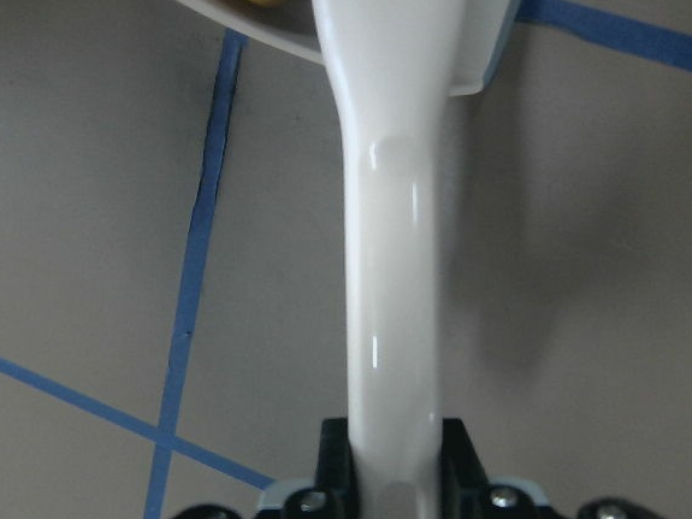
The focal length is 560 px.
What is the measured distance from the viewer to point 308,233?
226mm

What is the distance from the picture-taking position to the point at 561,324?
8.23 inches

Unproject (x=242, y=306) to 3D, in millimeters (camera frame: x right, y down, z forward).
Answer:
(-46, 21, 249)

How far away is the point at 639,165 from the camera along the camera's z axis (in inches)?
7.12

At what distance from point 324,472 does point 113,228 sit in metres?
0.173

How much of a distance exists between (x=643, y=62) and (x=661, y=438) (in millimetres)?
141

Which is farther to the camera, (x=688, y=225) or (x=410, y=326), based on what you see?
(x=688, y=225)

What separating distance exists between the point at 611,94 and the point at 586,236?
0.160ft

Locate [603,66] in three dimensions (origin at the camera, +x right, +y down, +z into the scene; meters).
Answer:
(0.082, -0.061, 0.174)

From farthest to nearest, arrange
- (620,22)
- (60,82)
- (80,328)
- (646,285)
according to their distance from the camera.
(80,328)
(60,82)
(646,285)
(620,22)

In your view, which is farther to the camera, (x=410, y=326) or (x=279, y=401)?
(x=279, y=401)

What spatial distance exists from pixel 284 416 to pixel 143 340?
3.06 inches

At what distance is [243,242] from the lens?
9.33 inches

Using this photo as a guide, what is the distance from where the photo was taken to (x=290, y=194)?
0.223m

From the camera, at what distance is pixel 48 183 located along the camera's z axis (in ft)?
0.838

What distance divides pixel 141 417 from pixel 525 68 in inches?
9.62

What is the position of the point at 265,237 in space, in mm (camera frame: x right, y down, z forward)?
(-34, -9, 233)

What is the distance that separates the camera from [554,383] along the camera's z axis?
219mm

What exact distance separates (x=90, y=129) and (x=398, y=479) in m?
0.193

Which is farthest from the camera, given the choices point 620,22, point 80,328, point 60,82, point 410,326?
point 80,328

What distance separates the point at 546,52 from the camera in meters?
0.177

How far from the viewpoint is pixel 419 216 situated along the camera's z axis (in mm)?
136

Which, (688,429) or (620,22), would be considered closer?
(620,22)
